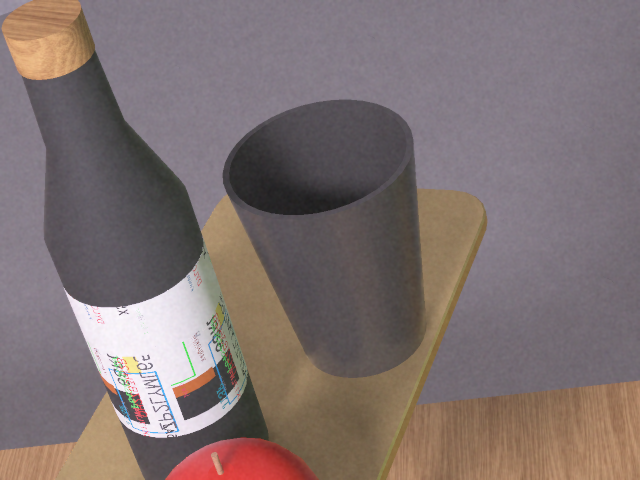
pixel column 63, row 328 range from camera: 2393 millimeters
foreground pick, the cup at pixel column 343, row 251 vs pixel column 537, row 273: the cup at pixel column 343, row 251
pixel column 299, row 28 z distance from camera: 2911 millimeters
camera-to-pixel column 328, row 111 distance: 726 millimeters
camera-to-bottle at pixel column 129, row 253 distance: 614 millimeters
